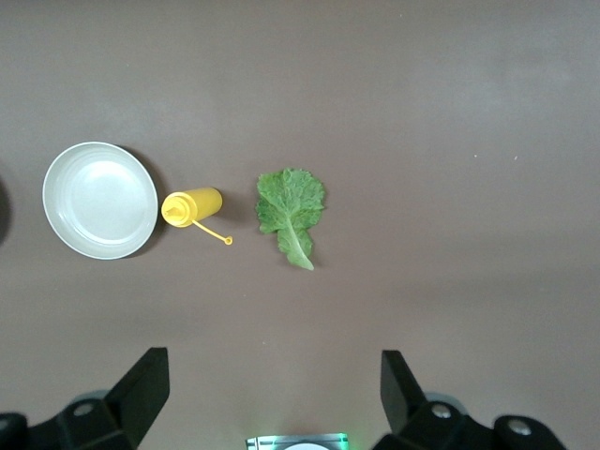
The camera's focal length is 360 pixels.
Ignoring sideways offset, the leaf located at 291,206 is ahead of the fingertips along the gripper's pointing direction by 43.8 centimeters.
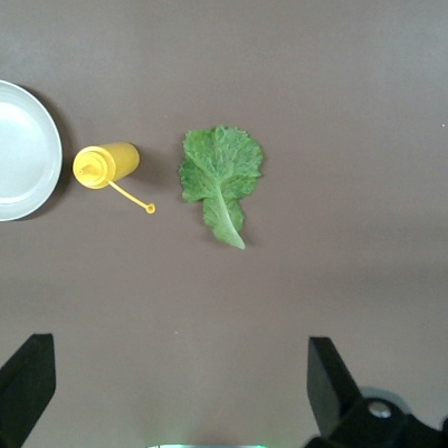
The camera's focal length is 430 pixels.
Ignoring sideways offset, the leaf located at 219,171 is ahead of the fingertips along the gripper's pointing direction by 43.6 centimeters.
